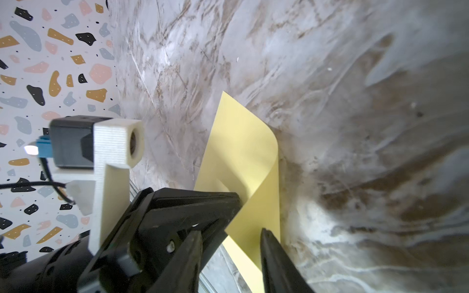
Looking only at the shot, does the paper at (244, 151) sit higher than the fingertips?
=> yep
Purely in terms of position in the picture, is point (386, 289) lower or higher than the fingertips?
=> lower
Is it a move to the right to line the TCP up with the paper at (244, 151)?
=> yep
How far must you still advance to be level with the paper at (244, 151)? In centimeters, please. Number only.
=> 7.0
